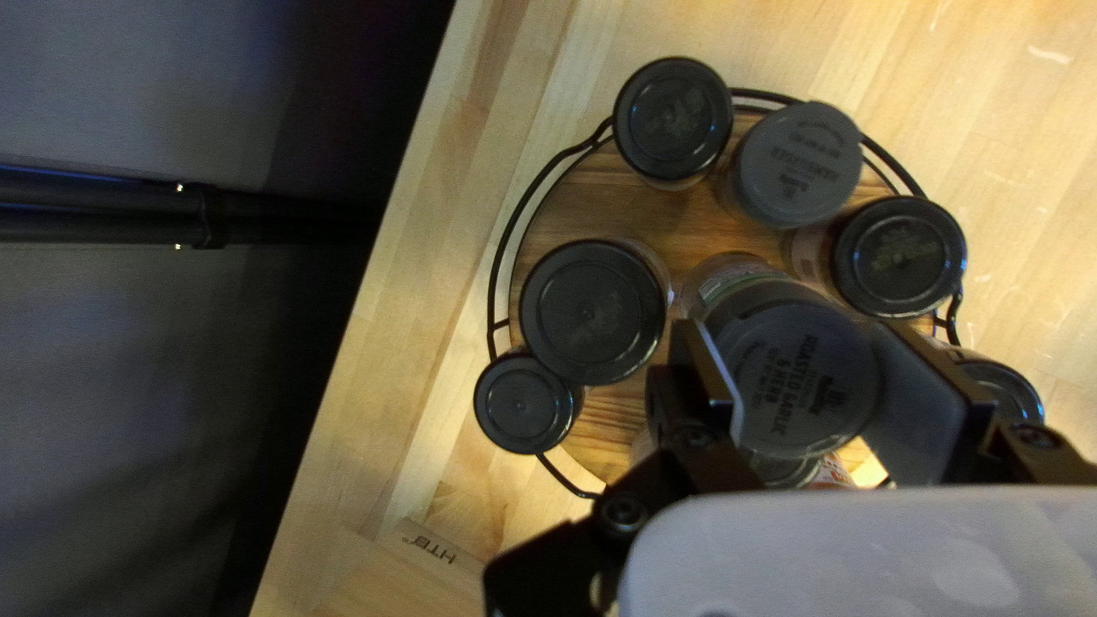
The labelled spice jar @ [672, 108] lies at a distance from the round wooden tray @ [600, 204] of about 11.9 cm.
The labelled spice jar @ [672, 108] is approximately 4.4 cm in width.
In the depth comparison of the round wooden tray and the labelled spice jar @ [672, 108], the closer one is the labelled spice jar.
